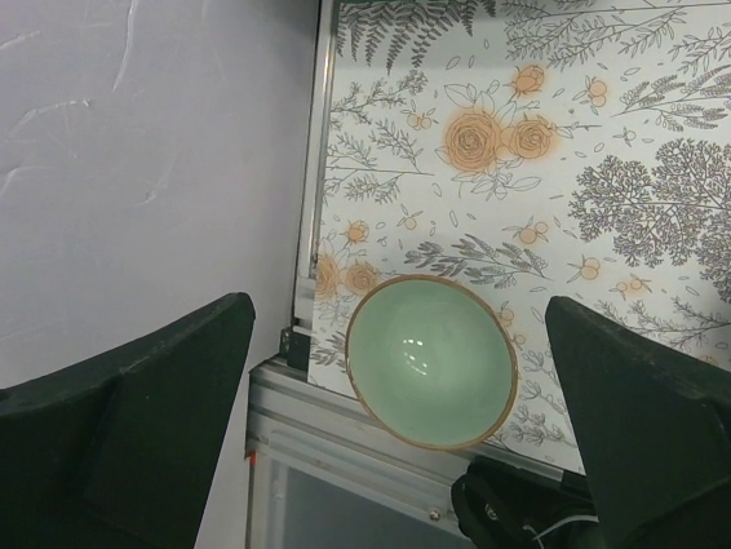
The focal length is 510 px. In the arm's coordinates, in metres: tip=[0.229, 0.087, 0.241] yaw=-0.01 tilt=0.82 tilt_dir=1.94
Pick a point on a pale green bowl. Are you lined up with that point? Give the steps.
Pale green bowl: at (432, 362)
Where the gripper would land if it went straight down: (521, 232)
Offset right in the picture ≈ -0.057 m
Offset up in the picture ≈ -0.095 m
Picture right, in the arm's axes = (cos(yaw), sin(yaw)) = (cos(-0.01), sin(-0.01)) = (1.000, -0.010)
Picture up, in the arm's axes = (-sin(yaw), cos(yaw)) = (0.010, 1.000)
Move = offset right · picture right + offset up · picture up = -0.057 · (1.000, -0.010) + (-0.095) · (0.010, 1.000) = (-0.058, -0.094) m
Target = tip + move = (0.229, 0.087) + (-0.058, -0.094) = (0.171, -0.007) m
Length of the move = √((-0.058)² + (-0.094)²) = 0.110 m
Lined up (within 0.02 m)? 0.110 ≥ 0.02, so no
